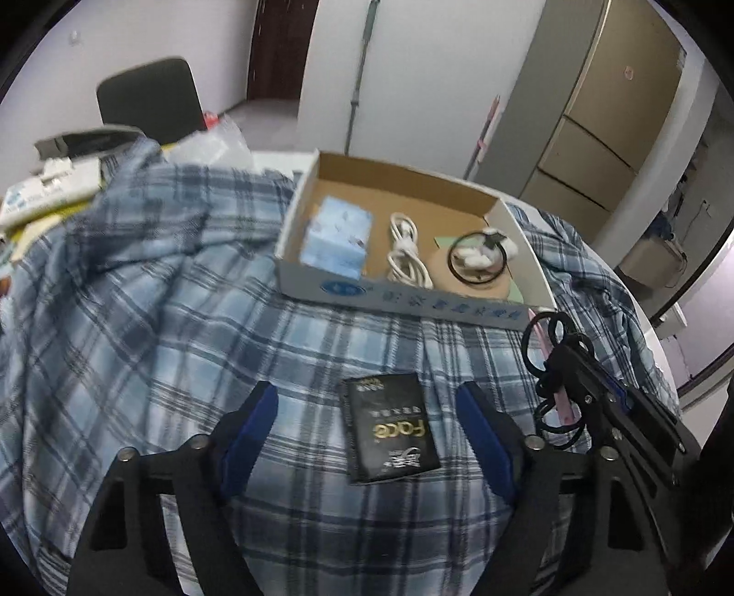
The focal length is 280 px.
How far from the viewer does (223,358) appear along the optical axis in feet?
0.516

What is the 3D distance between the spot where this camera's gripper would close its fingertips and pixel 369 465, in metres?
0.047

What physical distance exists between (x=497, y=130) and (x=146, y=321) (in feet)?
4.931

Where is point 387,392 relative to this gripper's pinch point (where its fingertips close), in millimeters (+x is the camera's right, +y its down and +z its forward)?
(12, 13, 27)

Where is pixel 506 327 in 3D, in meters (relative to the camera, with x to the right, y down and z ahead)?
(0.129, 0.016, 0.237)

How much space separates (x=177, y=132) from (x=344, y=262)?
2.809 ft

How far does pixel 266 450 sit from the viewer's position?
5.57 inches

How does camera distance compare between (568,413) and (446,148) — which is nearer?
(568,413)

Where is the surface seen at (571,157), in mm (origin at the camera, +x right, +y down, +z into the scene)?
(761, -563, 723)

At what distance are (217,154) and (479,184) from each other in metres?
1.344

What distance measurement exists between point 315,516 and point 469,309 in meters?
0.180

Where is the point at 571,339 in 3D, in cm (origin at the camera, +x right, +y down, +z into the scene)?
(12.1, 1.8, 13.4)

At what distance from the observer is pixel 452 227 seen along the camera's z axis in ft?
1.024

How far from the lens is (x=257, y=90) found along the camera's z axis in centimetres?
272.0

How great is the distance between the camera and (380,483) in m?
0.143

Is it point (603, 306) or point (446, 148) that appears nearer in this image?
point (603, 306)

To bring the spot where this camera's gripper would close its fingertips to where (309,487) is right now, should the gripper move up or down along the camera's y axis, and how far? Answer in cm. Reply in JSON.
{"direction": "down", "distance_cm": 6.5}

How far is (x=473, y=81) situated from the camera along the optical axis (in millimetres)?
904

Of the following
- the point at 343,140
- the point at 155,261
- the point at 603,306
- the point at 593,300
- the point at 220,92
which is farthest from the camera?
the point at 220,92

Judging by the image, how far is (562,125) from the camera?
2.100ft

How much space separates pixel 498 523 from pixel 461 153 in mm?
1483

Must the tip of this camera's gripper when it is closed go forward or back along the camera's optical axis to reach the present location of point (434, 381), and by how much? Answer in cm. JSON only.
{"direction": "forward", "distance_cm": 5.7}

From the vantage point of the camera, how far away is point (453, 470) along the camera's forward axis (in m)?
0.153

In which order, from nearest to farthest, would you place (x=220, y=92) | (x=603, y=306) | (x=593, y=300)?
(x=603, y=306) → (x=593, y=300) → (x=220, y=92)

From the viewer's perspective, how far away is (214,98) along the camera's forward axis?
2055 millimetres

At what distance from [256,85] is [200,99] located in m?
1.281
